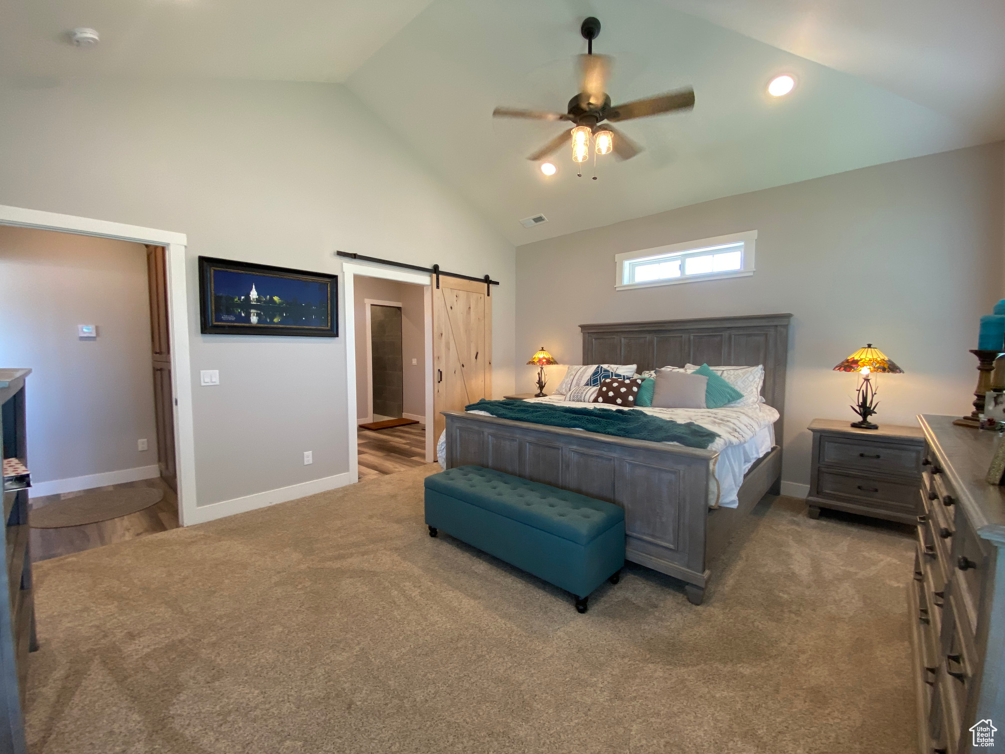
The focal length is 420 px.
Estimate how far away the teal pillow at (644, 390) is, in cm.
360.2
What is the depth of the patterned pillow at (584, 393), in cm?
405.9
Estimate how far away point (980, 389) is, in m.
1.84
